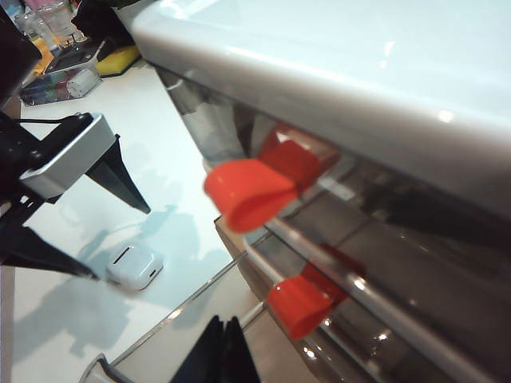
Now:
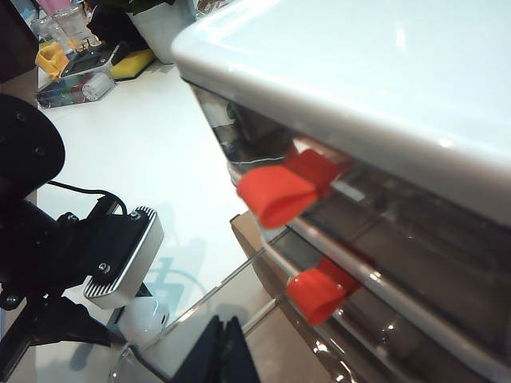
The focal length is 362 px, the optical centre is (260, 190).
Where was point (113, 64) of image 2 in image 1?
[99, 60]
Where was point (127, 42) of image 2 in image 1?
[113, 38]
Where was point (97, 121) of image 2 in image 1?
hidden
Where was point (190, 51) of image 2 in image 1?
[151, 27]
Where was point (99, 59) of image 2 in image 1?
[84, 55]
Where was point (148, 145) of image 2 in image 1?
[134, 143]
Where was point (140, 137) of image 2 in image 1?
[126, 134]
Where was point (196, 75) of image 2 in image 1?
[157, 54]
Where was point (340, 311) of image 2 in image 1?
[327, 321]
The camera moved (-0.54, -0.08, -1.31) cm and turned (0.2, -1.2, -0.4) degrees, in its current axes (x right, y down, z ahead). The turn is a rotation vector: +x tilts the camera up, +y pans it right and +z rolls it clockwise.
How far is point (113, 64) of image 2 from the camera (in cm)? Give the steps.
In image 1: (99, 60)
Lens distortion: small
Without the rotation = (99, 60) rotated by (-0.2, 1.2, 0.4) degrees = (109, 62)
Disparity in x = 109 − 113 = -4 px, too small to triangulate
Depth ≈ 95.9 cm
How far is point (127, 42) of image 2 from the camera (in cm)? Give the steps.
In image 1: (113, 38)
Lens distortion: small
Without the rotation = (113, 38) rotated by (-0.2, 1.2, 0.4) degrees = (123, 40)
Disparity in x = 123 − 127 = -4 px, too small to triangulate
Depth ≈ 102.4 cm
